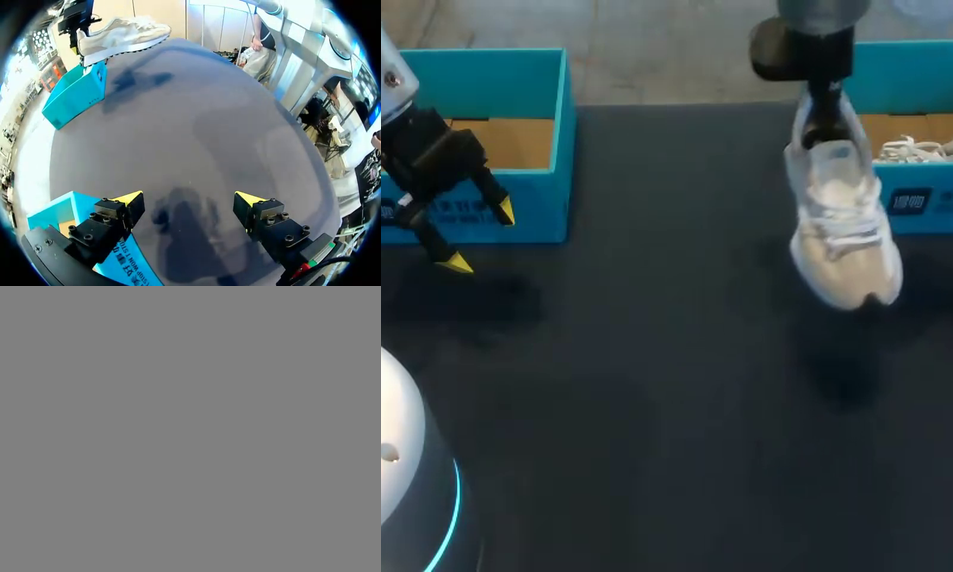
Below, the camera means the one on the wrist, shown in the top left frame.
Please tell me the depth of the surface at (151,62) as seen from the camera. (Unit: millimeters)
532 mm
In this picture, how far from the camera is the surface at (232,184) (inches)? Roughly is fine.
10 in
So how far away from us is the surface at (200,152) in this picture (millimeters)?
295 mm
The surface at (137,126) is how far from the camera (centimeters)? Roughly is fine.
33 cm
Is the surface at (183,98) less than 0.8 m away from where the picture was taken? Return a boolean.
true
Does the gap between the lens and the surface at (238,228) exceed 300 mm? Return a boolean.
false
